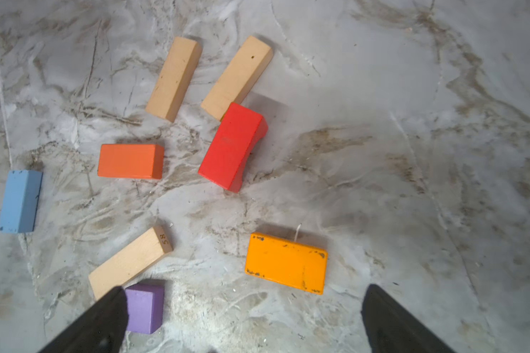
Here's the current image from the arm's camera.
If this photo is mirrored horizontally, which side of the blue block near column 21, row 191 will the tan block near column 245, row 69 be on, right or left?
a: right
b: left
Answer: b
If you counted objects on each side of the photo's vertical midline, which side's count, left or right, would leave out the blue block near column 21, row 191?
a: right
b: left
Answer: a
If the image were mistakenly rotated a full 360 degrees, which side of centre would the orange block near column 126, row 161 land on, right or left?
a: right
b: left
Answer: b
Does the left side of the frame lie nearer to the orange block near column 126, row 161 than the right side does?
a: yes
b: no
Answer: a
